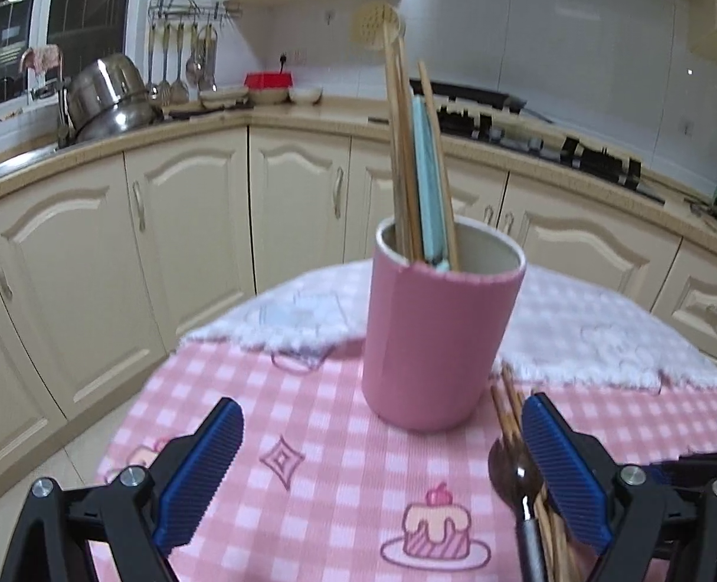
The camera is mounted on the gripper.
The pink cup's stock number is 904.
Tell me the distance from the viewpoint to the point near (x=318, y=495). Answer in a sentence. The camera sees the point near (x=318, y=495) at a depth of 16.9 cm.
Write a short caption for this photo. Pink utensil cup on a kitchen table
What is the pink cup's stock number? It's 904.
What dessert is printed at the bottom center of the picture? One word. Cake
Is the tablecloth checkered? Yes, it has a pink and white checkered pattern.
